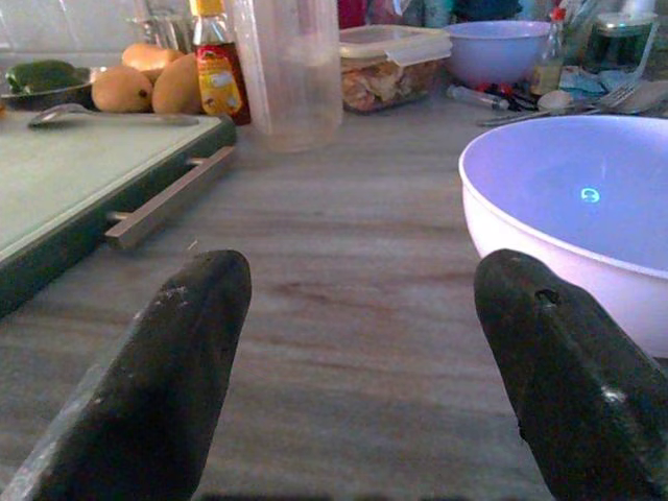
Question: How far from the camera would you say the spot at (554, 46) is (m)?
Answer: 0.424 m.

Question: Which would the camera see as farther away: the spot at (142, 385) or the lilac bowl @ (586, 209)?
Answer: The lilac bowl @ (586, 209).

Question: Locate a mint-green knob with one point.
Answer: Not in frame.

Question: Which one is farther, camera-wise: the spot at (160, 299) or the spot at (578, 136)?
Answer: The spot at (578, 136).

